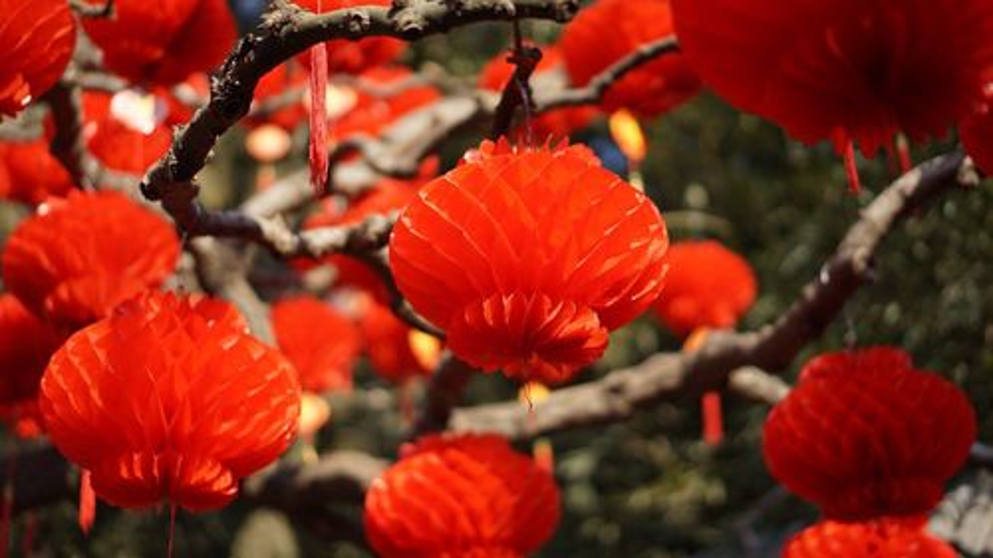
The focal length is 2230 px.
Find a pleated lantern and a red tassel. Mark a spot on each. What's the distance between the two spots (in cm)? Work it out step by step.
Pleated lantern: pixel (529, 259), depth ≈ 183.5 cm
Red tassel: pixel (318, 118), depth ≈ 180.7 cm
Difference in the image plane ≈ 20.6 cm
Depth difference = 183.5 − 180.7 = 2.8 cm
Straight-line distance = √(difference in the image plane² + depth difference²) = √(20.6² + 2.8²) = 20.8 cm
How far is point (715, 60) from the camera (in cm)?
177.0
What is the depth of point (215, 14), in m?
2.450
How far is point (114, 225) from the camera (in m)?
2.402
